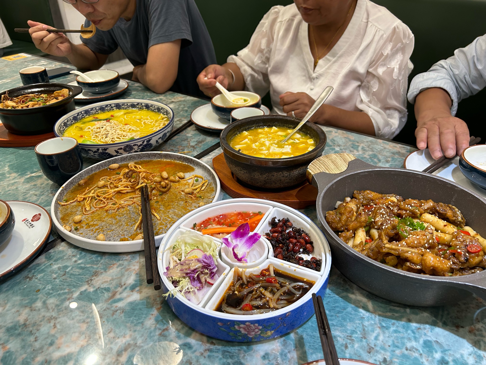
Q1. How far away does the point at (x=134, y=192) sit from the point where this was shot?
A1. About 69.9cm.

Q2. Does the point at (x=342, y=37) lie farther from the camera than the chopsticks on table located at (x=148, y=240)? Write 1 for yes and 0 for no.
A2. 1

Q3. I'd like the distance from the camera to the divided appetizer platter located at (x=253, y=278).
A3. About 50.1cm.

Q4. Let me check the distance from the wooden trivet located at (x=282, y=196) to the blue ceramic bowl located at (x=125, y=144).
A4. About 33.6cm.

